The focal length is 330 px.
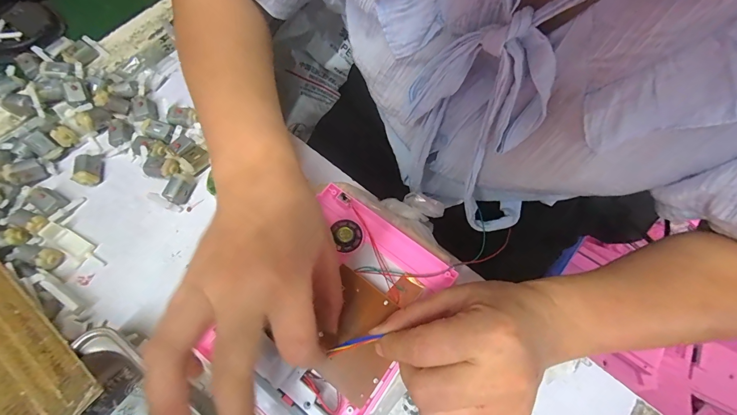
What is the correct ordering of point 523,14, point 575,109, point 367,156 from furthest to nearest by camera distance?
point 367,156 > point 575,109 > point 523,14

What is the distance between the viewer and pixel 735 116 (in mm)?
170

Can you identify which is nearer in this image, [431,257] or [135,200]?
[431,257]

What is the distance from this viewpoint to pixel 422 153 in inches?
11.52

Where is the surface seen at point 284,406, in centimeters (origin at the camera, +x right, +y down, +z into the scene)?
(-5.5, 13.1, 21.9)

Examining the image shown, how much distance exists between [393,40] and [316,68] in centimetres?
63.7

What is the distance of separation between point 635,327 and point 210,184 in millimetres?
360

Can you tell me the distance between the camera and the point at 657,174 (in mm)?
234

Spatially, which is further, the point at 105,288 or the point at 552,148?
the point at 105,288

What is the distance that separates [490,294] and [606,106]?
129 mm

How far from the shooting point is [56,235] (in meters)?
0.30

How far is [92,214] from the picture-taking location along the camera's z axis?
1.038ft

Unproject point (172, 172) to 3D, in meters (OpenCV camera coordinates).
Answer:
(-0.190, -0.034, 0.321)

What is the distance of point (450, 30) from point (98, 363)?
1.193 feet

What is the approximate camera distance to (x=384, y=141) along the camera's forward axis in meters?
0.48

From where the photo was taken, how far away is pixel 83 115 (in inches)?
12.99

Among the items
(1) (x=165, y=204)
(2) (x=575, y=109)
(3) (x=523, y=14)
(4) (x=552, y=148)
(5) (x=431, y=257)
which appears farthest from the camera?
(1) (x=165, y=204)

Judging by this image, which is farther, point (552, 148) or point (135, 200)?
point (135, 200)

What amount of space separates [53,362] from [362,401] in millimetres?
217

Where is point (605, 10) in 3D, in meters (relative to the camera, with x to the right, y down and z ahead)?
(0.120, -0.099, 0.169)

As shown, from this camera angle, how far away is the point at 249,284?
0.17 meters

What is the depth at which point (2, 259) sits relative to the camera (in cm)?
28.3

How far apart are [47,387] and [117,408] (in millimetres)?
52
